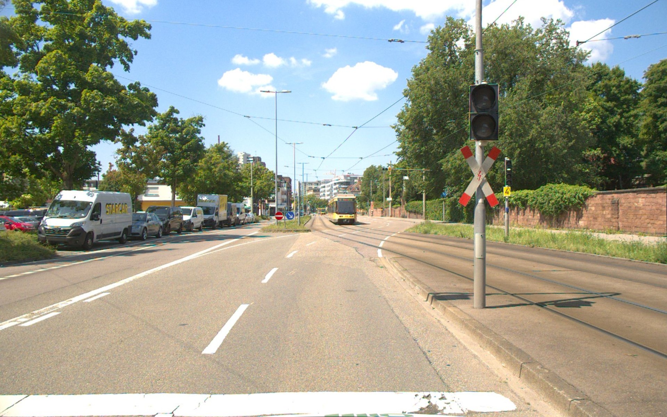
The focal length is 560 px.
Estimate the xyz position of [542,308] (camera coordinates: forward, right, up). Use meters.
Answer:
(7.90, 2.86, -1.38)

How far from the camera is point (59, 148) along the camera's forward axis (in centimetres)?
2818

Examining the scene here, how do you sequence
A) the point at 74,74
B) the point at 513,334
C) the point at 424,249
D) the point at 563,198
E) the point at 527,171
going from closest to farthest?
the point at 513,334, the point at 424,249, the point at 74,74, the point at 563,198, the point at 527,171

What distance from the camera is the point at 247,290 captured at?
34.7ft

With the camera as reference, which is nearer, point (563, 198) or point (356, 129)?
point (356, 129)

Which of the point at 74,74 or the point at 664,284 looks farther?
the point at 74,74

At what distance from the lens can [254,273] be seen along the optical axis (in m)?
13.5

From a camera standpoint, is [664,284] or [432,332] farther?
[664,284]

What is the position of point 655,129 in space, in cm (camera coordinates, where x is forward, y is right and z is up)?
(7701, 4337, 995)

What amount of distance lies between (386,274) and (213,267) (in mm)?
4921

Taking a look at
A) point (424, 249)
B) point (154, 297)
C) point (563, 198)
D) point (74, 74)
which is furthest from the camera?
point (563, 198)

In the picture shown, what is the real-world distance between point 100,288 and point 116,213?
17.2 metres

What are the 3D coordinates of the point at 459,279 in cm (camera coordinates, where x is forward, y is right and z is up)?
(1131, 243, -142)

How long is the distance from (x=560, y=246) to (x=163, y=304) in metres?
14.2

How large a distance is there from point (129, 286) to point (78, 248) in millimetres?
15732

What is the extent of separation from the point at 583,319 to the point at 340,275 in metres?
6.59

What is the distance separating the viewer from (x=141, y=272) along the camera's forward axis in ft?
45.8

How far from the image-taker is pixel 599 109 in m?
69.1

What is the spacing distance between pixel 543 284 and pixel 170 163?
139ft

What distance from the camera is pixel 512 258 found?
1620 centimetres

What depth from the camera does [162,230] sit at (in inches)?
1360

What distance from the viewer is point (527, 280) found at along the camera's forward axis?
11.0m

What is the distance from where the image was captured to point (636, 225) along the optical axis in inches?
1017
